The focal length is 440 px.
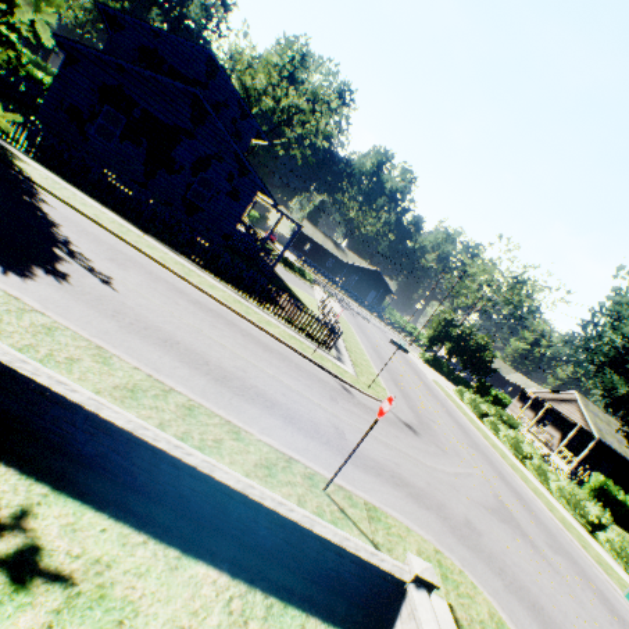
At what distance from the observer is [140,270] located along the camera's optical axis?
14.8m

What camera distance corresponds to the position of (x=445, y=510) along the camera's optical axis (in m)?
11.6

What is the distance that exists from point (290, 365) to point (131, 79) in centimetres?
1680

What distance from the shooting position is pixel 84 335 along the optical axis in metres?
8.37

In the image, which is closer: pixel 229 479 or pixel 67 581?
pixel 67 581

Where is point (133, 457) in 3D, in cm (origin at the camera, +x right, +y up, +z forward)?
(-221, -179, 544)

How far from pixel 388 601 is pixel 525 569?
759 cm

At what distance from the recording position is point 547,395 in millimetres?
41932

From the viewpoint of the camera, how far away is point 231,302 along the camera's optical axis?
713 inches

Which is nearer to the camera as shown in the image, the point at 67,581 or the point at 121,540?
the point at 67,581

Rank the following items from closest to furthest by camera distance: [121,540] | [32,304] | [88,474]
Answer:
1. [121,540]
2. [88,474]
3. [32,304]

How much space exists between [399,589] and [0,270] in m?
9.19

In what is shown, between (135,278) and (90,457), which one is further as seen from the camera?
(135,278)

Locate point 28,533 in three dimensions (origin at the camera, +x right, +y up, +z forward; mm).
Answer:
(-2772, -2155, 4258)

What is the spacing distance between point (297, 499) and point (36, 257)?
8089 mm

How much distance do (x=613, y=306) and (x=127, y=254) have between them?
93.3 ft

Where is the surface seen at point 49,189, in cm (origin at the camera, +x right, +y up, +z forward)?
(-910, 416, 1653)

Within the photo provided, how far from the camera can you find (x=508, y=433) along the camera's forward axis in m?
30.4

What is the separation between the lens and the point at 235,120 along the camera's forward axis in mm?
34251

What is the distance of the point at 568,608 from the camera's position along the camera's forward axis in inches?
411

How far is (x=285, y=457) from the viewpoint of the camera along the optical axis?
8.64 metres

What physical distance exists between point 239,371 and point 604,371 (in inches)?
911

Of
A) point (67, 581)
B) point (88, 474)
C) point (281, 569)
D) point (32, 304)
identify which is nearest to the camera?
point (67, 581)
